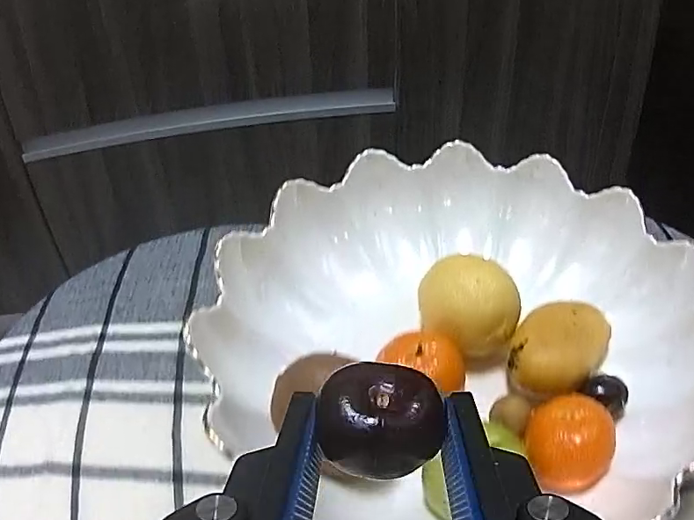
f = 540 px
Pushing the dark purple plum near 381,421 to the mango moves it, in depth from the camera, farther
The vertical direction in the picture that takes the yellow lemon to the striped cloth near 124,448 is down.
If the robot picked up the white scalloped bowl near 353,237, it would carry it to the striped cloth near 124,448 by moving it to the left in the frame.
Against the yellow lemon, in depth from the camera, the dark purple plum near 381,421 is closer.
